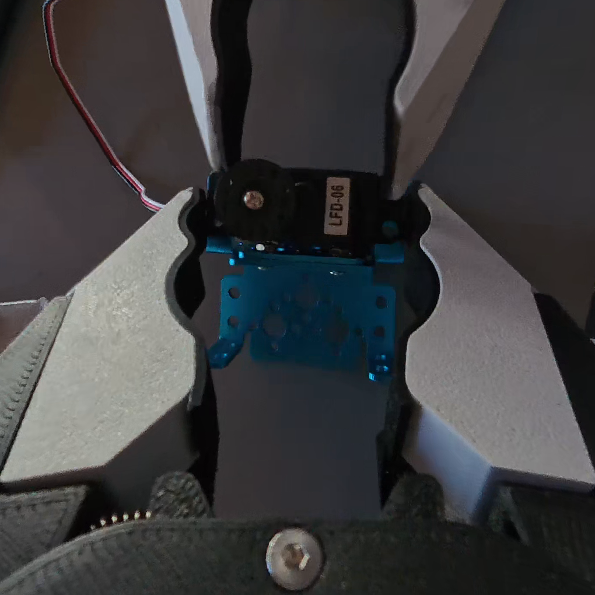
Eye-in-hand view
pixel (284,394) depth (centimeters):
17.2
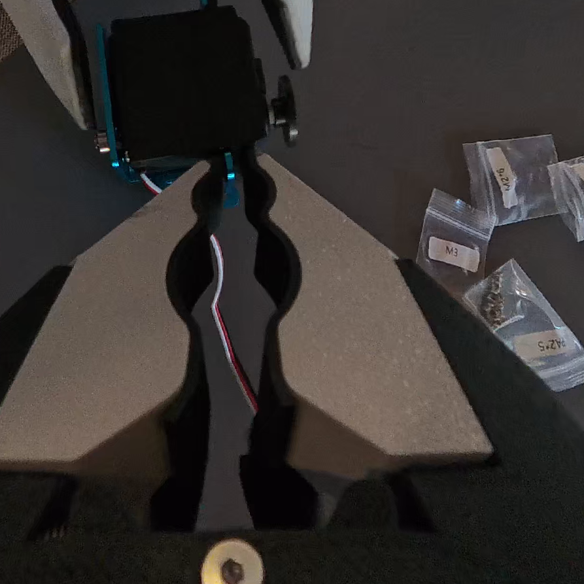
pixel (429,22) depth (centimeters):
25.2
